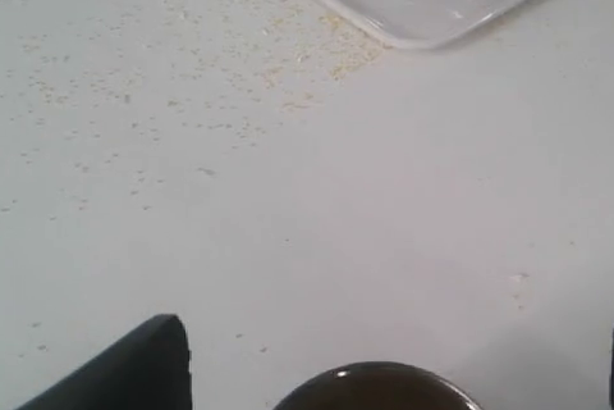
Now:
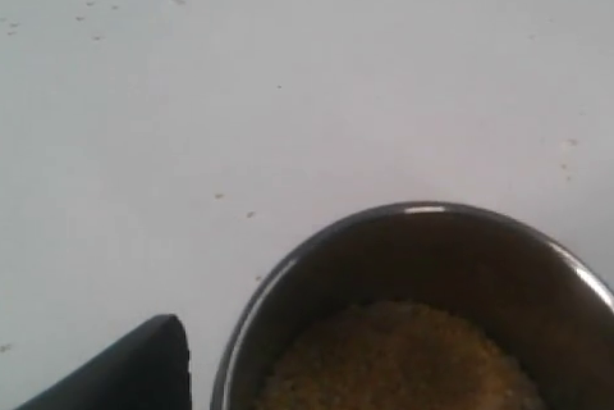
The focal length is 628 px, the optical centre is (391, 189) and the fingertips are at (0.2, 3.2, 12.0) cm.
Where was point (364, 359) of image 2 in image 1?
out of view
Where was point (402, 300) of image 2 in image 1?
out of view
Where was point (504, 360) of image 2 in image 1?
out of view
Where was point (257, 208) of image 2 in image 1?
[268, 343]
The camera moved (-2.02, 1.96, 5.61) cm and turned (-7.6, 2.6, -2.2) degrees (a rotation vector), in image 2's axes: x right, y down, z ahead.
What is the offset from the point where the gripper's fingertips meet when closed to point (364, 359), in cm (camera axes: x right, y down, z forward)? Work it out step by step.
In image 1: out of view, so can't triangulate
Depth ≈ 12.9 cm
Right of the camera = (x − centre x) × depth / focal length = (364 − 391) × 12.9 / 628 = -0.6 cm
Down from the camera = (y − centre y) × depth / focal length = (359 − 189) × 12.9 / 628 = 3.5 cm
Offset = (right, down, depth) − fingertips = (-0.6, 3.5, 12.9) − (0.2, 3.2, 12.0) = (-0.8, 0.3, 0.9) cm
Between the fingers? maybe
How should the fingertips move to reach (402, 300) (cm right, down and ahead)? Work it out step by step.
In image 1: out of view, so can't triangulate
Depth ≈ 13.7 cm
Right of the camera = (x − centre x) × depth / focal length = (402 − 391) × 13.7 / 628 = 0.2 cm
Down from the camera = (y − centre y) × depth / focal length = (300 − 189) × 13.7 / 628 = 2.4 cm
Offset = (right, down, depth) − fingertips = (0.2, 2.4, 13.7) − (0.2, 3.2, 12.0) = (0.0, -0.8, 1.7) cm
Between the fingers? no
